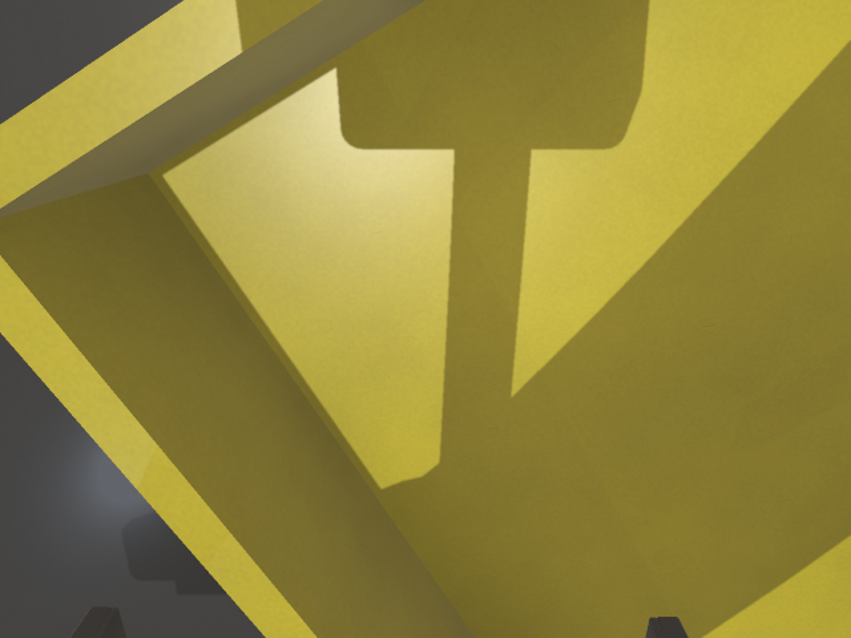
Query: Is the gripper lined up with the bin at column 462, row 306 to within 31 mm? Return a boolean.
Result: False
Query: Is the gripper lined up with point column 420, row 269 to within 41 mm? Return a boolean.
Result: False
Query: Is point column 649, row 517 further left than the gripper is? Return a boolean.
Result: False
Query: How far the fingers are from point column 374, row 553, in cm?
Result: 1.7 cm.
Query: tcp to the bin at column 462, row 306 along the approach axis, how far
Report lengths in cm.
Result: 3.7 cm.
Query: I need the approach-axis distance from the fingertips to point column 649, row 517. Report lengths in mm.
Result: 35 mm.
